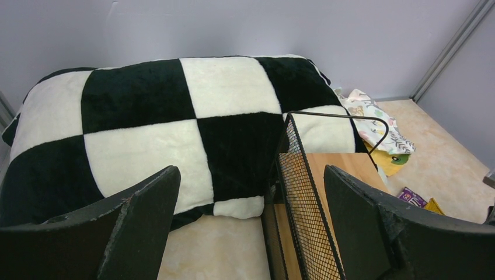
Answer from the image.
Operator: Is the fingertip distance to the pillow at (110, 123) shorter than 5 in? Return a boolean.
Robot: False
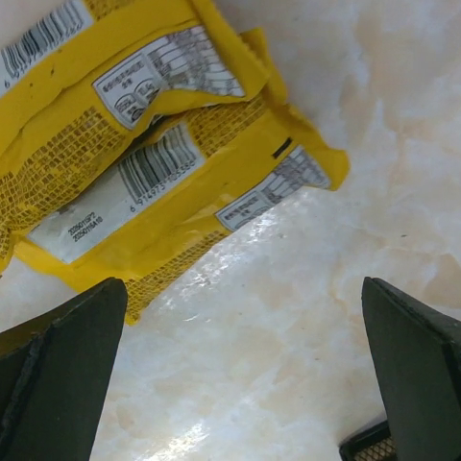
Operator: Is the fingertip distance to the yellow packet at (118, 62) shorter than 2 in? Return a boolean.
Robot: False
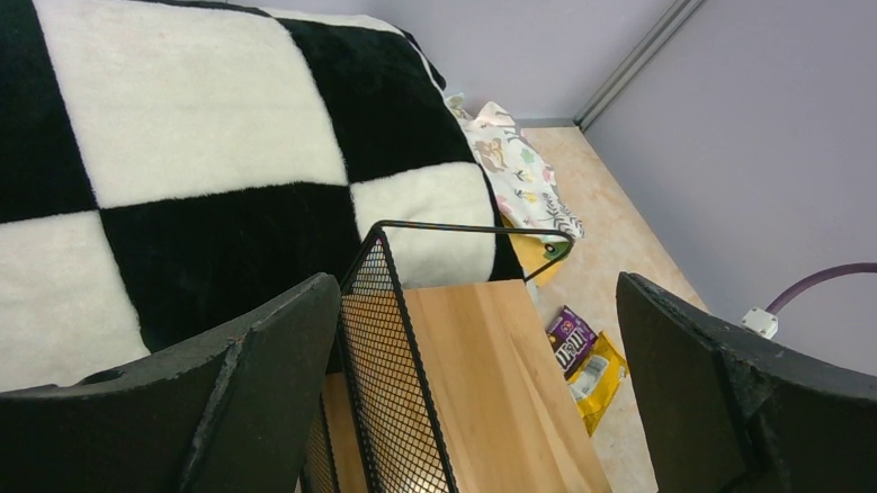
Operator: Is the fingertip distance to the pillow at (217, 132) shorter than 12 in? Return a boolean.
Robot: True
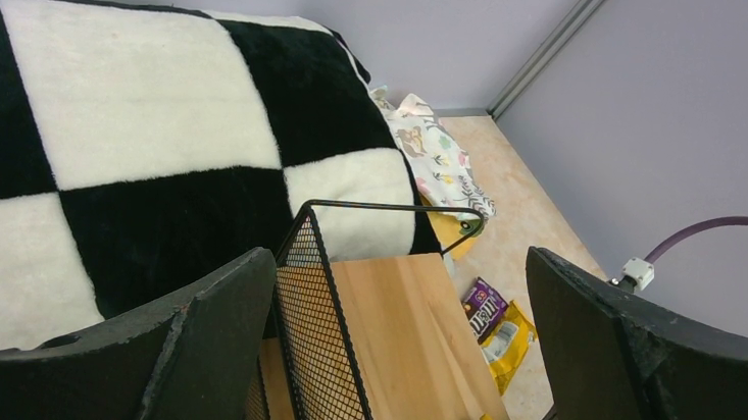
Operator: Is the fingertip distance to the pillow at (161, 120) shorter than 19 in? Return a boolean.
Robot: True
